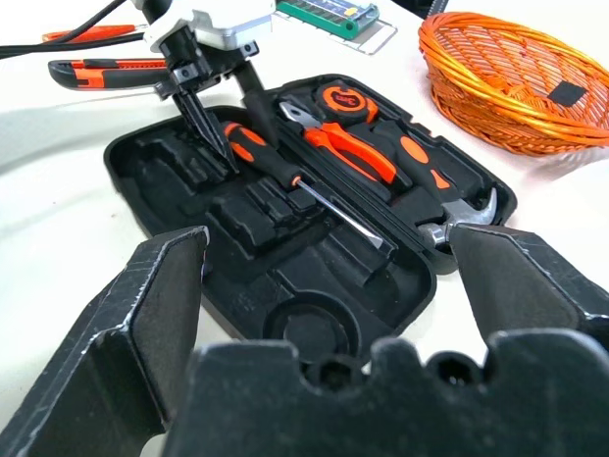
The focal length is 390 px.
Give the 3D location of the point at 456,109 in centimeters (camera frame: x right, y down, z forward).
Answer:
(16.7, -13.1, 42.5)

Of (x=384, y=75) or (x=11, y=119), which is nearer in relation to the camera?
(x=11, y=119)

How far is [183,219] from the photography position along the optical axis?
0.271 meters

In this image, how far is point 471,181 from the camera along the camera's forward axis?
34.2cm

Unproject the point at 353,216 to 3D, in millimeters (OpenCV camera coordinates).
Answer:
(36, -9, 288)

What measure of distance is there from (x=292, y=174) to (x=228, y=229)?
71 mm

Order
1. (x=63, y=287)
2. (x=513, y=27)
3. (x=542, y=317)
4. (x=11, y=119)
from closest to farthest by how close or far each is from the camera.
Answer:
(x=542, y=317) → (x=63, y=287) → (x=11, y=119) → (x=513, y=27)

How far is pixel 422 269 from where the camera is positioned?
27.3cm

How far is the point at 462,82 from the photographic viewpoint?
376mm

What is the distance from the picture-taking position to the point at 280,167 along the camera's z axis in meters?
0.306

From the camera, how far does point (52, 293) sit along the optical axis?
233mm

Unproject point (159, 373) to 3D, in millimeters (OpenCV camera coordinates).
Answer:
(-24, 24, 63)

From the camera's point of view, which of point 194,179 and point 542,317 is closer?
point 542,317

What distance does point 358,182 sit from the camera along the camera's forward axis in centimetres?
31.4

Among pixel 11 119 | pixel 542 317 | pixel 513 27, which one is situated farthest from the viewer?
pixel 513 27

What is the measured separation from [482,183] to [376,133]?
10.5cm

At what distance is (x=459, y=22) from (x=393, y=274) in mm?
375

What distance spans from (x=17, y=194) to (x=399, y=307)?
0.281 m

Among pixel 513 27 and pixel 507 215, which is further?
pixel 513 27

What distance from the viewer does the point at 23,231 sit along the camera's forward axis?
256 mm

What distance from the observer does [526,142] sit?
1.308ft

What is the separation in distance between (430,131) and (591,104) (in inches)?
9.56
